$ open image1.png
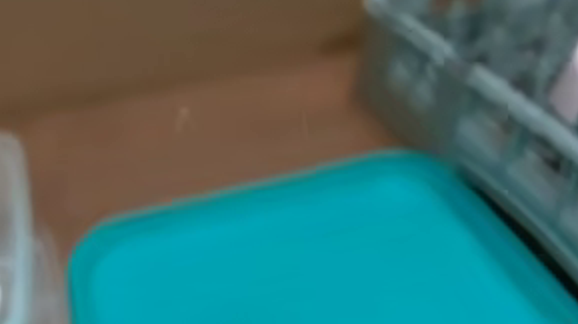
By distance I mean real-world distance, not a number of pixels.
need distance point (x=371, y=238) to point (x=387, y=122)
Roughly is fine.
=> They're about 0.15 meters apart.
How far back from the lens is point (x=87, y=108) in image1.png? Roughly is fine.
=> Roughly 0.64 meters.
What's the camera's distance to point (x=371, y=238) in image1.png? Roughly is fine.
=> Maybe 0.49 meters.
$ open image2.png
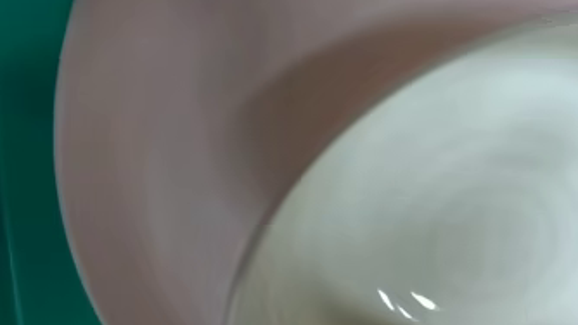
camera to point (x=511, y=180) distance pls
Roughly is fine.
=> Depth: 0.13 meters.
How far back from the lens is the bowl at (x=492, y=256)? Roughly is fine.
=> The depth is 0.14 meters.
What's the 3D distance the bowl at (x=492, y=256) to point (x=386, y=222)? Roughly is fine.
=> Close to 0.03 meters.
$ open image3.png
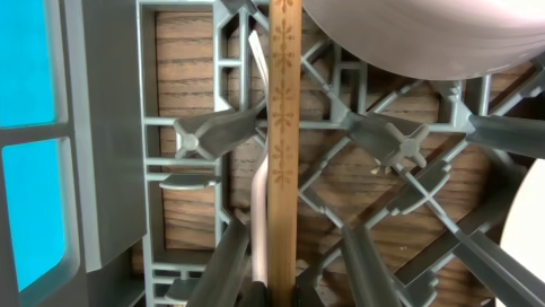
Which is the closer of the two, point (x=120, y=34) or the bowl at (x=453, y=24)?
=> The bowl at (x=453, y=24) is nearer.
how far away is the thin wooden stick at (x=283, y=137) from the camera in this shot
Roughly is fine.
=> Looks like 0.09 meters.
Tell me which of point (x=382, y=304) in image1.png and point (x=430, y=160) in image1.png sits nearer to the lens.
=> I'd say point (x=382, y=304) in image1.png.
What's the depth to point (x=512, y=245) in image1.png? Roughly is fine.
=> Around 0.47 meters.
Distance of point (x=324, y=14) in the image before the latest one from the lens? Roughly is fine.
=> Approximately 0.12 meters.
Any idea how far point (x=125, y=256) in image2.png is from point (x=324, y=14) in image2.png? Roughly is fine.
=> I'd say 0.07 meters.
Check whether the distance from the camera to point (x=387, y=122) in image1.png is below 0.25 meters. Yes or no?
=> no
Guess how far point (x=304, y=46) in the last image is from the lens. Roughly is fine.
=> Point (x=304, y=46) in the last image sits about 0.16 meters away.
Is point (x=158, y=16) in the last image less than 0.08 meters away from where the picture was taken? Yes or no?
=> no
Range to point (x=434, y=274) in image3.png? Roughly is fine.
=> 0.16 meters or so.
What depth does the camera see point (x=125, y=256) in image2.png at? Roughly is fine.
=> Roughly 0.13 meters from the viewpoint.
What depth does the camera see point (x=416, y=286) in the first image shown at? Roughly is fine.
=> Estimated at 0.46 meters.
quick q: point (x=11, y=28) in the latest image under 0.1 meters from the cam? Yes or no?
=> no
